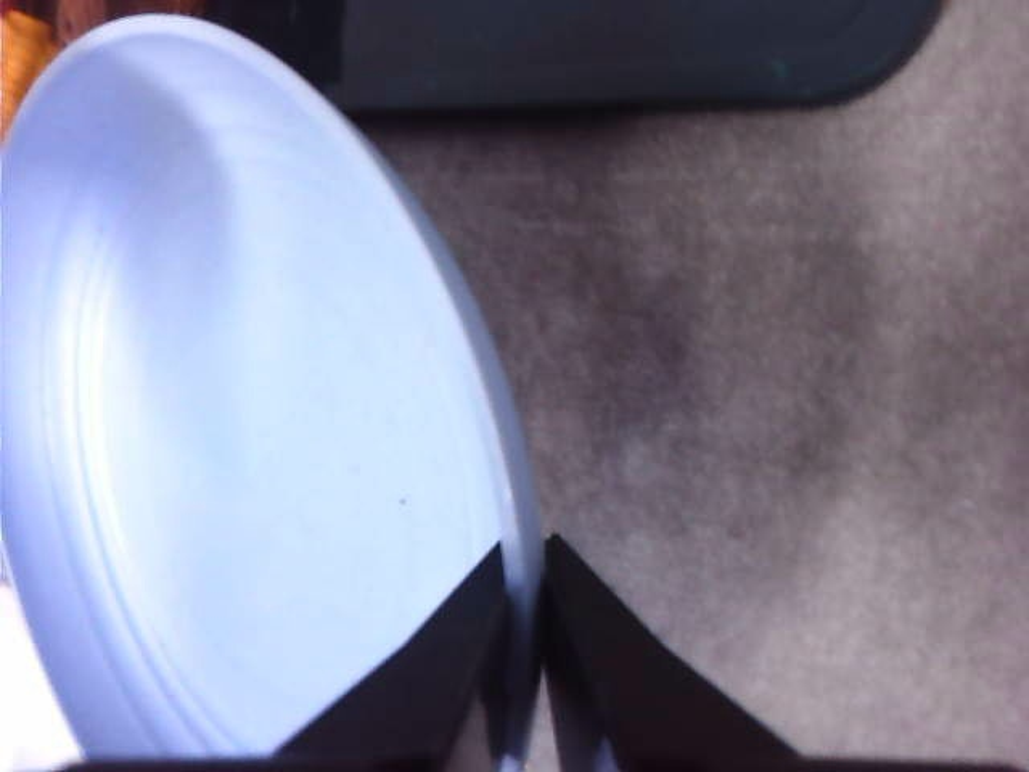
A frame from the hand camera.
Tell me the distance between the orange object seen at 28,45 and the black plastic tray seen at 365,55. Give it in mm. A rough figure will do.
168 millimetres.
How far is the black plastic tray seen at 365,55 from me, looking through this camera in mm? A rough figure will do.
251 millimetres.
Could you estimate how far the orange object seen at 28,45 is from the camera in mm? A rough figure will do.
306 millimetres.
